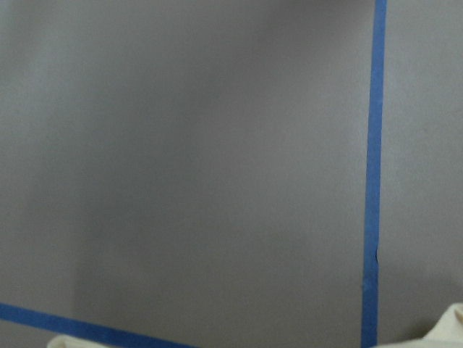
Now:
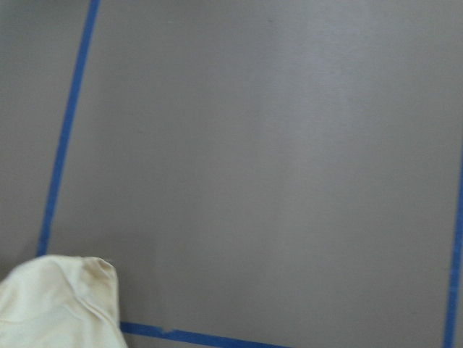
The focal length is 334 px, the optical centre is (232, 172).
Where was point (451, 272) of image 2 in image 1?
out of view
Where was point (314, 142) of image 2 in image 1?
out of view
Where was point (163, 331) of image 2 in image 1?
out of view
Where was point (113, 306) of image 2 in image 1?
out of view
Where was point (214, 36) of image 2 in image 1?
out of view
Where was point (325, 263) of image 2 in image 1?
out of view
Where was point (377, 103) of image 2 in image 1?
out of view
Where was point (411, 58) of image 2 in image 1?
out of view
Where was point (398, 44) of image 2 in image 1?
out of view
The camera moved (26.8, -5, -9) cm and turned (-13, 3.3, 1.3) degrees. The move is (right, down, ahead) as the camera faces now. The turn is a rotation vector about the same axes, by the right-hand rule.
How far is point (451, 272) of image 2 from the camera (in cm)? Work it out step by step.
Match in image 1: out of view, so can't triangulate
Depth by eye ~ 32.2 cm
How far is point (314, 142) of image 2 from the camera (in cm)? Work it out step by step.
Match in image 1: out of view, so can't triangulate
Depth by eye ~ 33.6 cm
